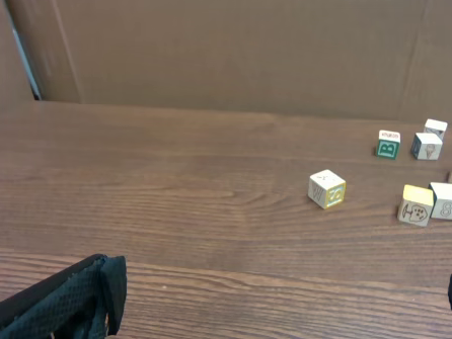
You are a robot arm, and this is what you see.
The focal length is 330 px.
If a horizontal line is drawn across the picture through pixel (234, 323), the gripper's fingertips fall above it.
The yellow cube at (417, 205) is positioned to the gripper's right.
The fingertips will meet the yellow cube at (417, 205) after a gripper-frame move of 15.2 cm to the right, 12.8 cm down and 22.1 cm forward.
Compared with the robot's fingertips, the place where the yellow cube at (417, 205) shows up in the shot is higher.
